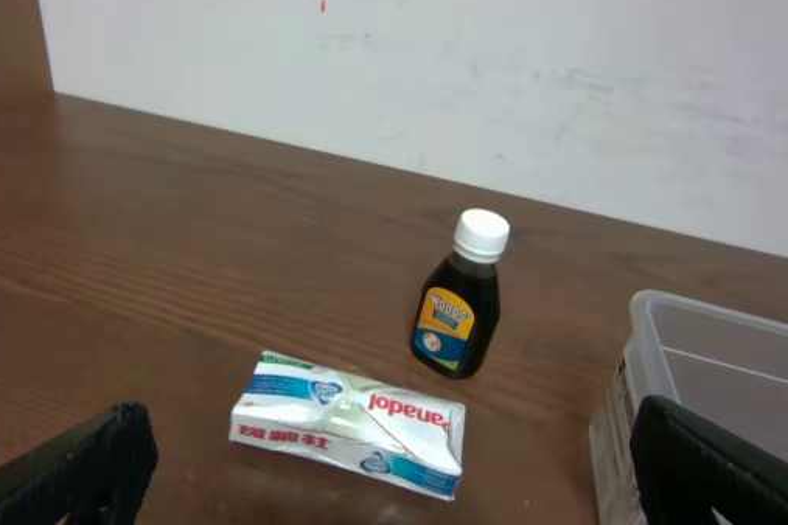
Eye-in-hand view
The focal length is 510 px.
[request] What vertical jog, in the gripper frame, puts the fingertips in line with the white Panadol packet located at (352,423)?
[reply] down by 12.3 cm
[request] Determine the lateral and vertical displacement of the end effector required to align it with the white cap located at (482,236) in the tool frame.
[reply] right by 5.8 cm, down by 5.0 cm
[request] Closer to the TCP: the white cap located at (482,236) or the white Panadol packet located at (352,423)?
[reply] the white Panadol packet
